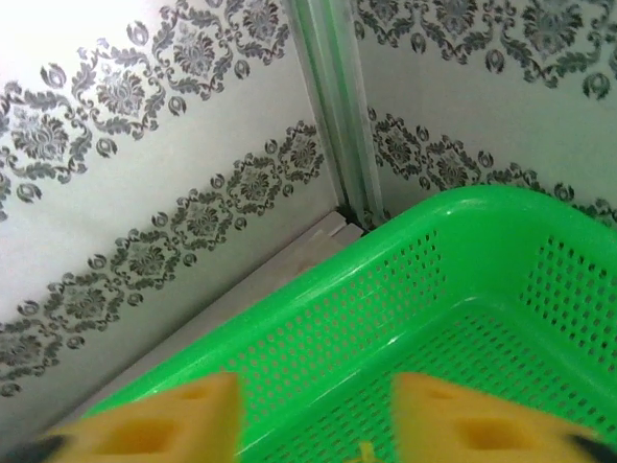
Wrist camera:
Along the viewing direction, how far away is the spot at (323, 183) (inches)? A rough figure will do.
Approximately 18 in.
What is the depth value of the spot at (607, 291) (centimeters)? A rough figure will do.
It's roughly 24 cm from the lens.
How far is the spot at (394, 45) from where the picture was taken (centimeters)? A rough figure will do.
Depth: 31 cm.
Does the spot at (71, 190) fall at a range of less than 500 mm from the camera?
Yes.
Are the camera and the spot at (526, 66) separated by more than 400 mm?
No.
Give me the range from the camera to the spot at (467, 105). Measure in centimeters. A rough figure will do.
29 cm.
